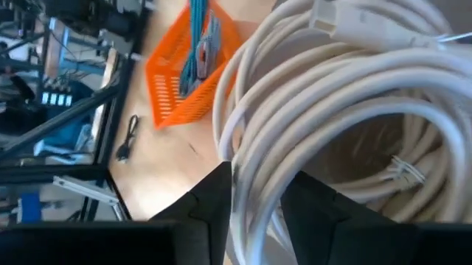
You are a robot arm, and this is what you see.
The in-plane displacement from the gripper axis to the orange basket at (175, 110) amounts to 3.3 inches to the left and 0.9 inches down.
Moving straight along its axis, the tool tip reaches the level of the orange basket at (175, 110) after 7.3 inches.
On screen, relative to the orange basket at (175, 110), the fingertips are lower.
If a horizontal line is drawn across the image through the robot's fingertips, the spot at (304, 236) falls below it.
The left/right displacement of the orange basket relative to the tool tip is 3.3 inches to the left.
